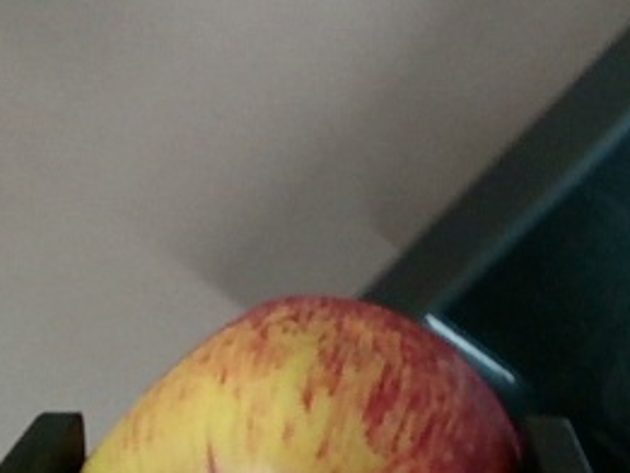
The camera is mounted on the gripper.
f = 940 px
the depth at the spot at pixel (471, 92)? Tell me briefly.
44.6 centimetres.
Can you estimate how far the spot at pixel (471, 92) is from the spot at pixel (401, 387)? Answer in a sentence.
It's about 32.8 centimetres.
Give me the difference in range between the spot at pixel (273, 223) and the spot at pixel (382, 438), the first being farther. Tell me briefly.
34.7 centimetres more distance.
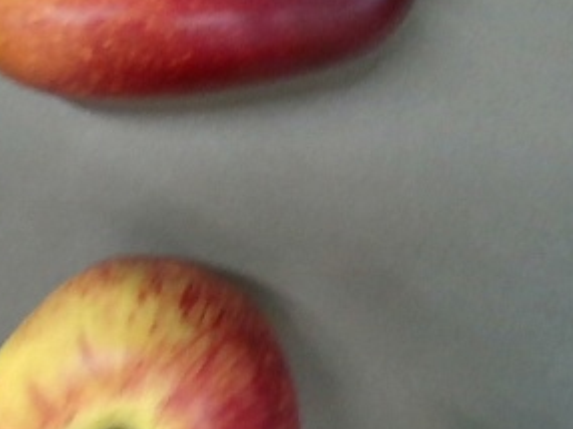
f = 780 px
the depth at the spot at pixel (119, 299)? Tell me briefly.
16.2 centimetres.
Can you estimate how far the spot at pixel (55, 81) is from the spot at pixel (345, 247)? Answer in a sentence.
It's about 8.9 centimetres.
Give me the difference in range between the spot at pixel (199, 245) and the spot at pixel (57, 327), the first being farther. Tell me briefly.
5.6 centimetres more distance.
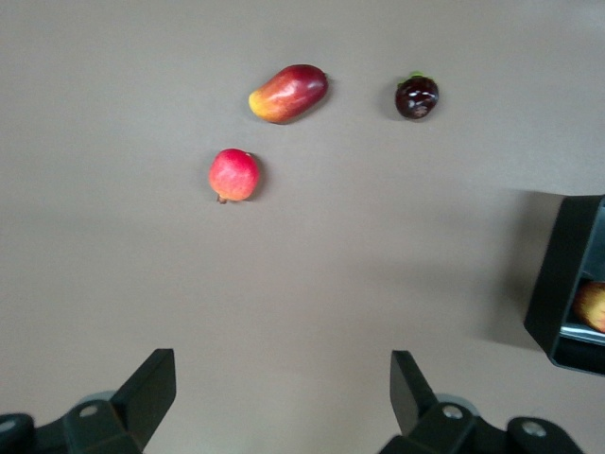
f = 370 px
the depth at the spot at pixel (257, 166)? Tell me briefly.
60.6 centimetres.
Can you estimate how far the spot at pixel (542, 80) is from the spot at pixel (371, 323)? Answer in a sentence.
It's about 45.5 centimetres.
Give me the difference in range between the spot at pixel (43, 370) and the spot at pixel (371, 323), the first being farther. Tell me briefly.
9.7 centimetres more distance.
